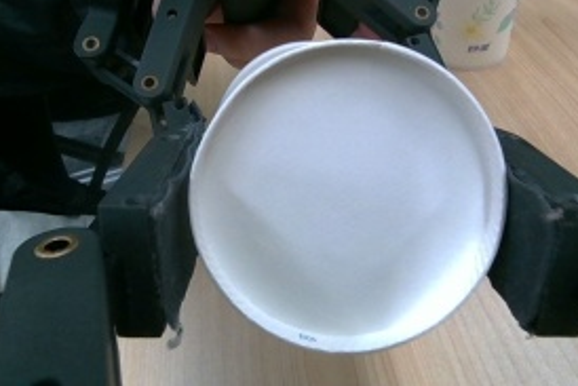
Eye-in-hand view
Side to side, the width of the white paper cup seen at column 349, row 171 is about 55 mm.
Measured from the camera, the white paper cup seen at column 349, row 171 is 80 mm away.
